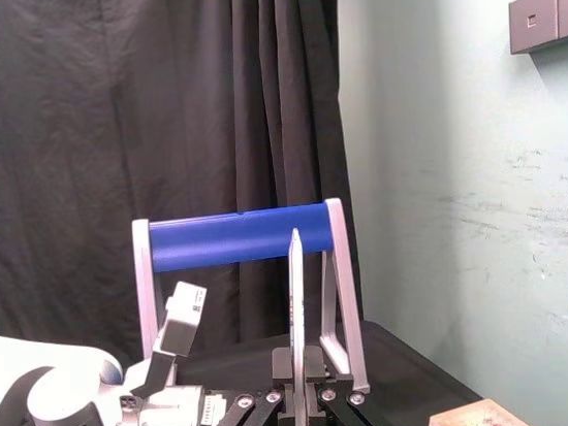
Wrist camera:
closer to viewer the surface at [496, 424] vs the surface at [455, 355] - the surface at [496, 424]
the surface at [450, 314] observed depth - 40.1 in
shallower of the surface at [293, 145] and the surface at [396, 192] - the surface at [293, 145]
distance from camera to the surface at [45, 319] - 50.7 in
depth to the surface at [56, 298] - 50.2 in
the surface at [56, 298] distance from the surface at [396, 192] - 43.6 in
